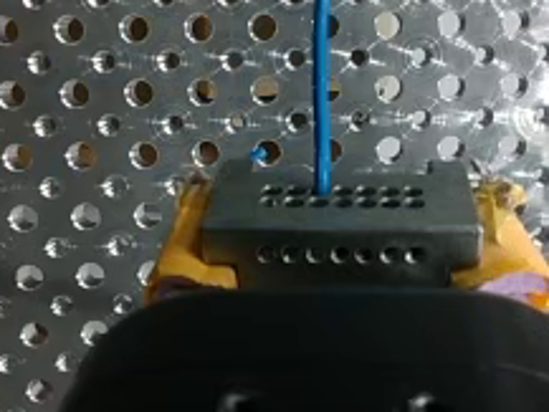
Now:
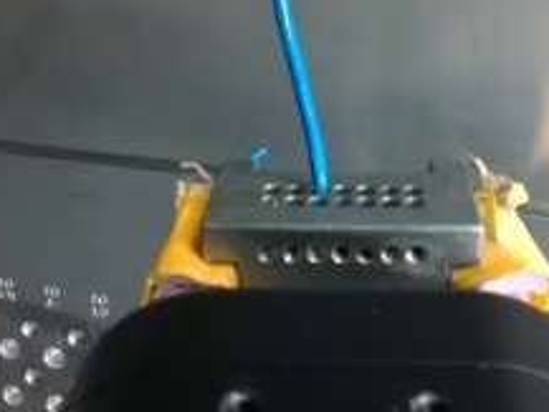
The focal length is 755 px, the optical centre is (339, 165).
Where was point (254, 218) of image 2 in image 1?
moved
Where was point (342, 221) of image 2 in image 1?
moved
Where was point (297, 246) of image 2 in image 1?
moved
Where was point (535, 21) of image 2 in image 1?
out of view
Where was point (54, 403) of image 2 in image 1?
out of view
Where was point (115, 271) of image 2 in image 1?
out of view
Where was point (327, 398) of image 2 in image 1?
on the gripper
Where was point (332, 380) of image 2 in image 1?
on the gripper
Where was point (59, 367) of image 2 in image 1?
out of view
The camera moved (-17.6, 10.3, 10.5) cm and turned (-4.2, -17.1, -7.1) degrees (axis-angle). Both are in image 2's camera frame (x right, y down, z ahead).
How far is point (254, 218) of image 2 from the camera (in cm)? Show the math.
Match in image 1: it moved, so can't triangulate
Depth ≈ 11.7 cm
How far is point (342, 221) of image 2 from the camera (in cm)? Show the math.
Match in image 1: it moved, so can't triangulate
Depth ≈ 11.5 cm
